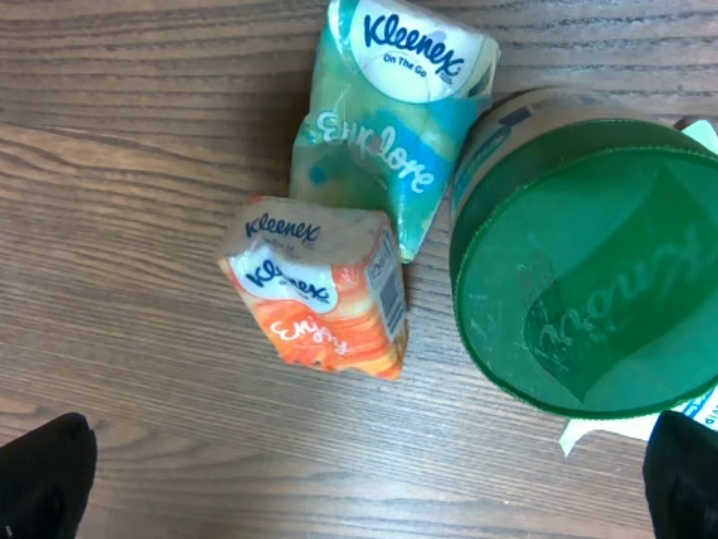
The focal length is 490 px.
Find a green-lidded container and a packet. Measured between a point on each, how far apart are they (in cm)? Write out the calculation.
Green-lidded container: pixel (624, 244), depth ≈ 9.4 cm
Packet: pixel (404, 72), depth ≈ 13.7 cm
Difference across the image ≈ 6.4 cm
Depth difference = 13.7 − 9.4 = 4.3 cm
Total distance = √(difference across the image² + depth difference²) = √(6.4² + 4.3²) = 7.7 cm
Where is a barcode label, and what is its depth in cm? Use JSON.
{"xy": [385, 276], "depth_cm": 15.8}
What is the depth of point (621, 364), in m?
0.106
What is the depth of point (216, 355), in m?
0.238
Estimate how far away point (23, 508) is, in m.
0.075
